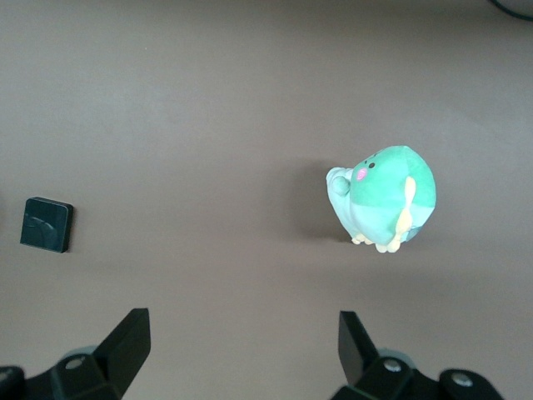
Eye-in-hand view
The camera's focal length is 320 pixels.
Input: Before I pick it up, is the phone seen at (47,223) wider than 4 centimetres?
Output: Yes.
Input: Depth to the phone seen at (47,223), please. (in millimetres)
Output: I'd estimate 544 millimetres.
